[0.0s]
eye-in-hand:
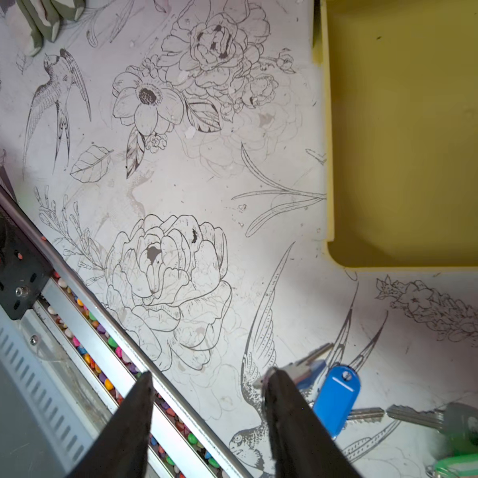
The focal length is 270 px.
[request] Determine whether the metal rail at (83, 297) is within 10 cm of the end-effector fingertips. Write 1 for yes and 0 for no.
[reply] 0
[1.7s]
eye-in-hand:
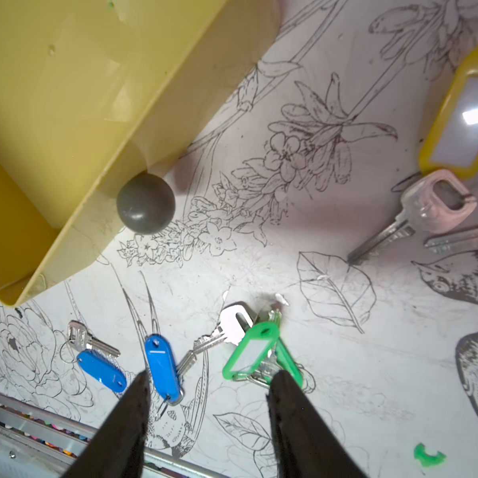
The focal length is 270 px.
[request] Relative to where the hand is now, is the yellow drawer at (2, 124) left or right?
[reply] left
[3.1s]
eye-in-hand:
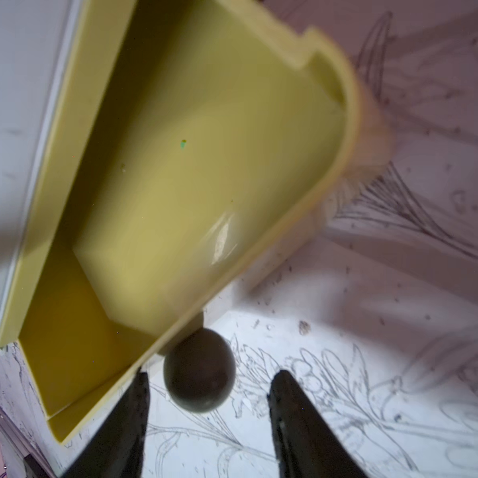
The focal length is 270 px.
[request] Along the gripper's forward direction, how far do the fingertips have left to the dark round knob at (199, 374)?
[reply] 0.7 cm
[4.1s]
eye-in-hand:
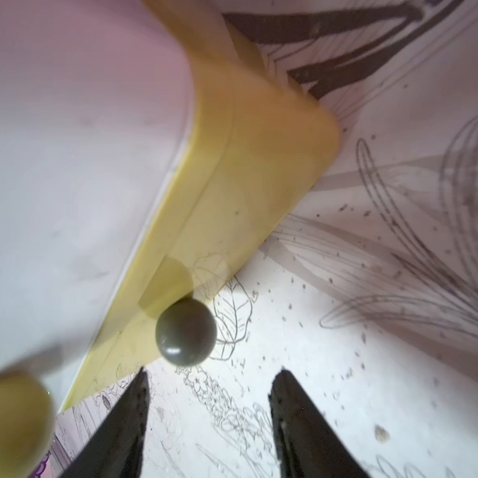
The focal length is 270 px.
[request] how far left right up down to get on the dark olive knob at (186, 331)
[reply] 1.2 cm to the left and 0.2 cm up
